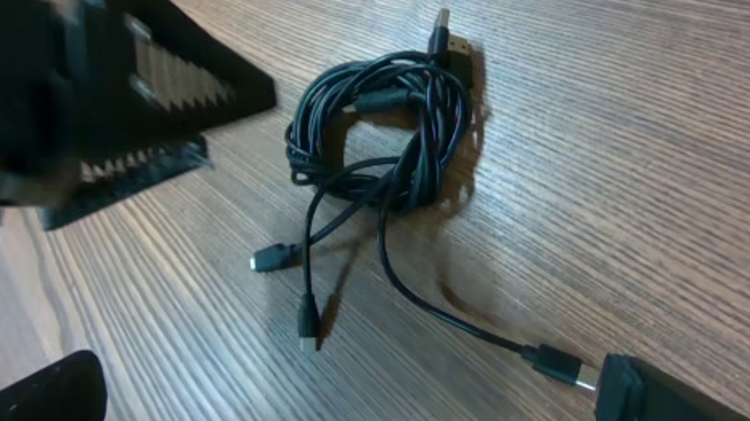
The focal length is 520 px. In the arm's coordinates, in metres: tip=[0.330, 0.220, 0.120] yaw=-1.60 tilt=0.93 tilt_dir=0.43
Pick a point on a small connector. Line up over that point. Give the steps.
Small connector: pixel (277, 256)
Spot straight below the gripper: (535, 385)
Error right in the image ≈ -0.129 m
Error up in the image ≈ 0.066 m
Image right, in the arm's axes = (cos(yaw), sin(yaw)) = (cos(-1.60), sin(-1.60)) = (-0.029, -1.000)
Image up, in the arm's axes = (-sin(yaw), cos(yaw)) = (1.000, -0.029)
Move = error right · image right + error up · image up = -0.129 · (-0.029, -1.000) + 0.066 · (1.000, -0.029) = (0.070, 0.127) m
New position = tip + move = (0.330, 0.220) + (0.070, 0.127) = (0.400, 0.347) m
Distance to move = √(0.070² + 0.127²) = 0.145 m
Lined up to begin with (within 0.02 m)? 0.145 ≥ 0.02, so no
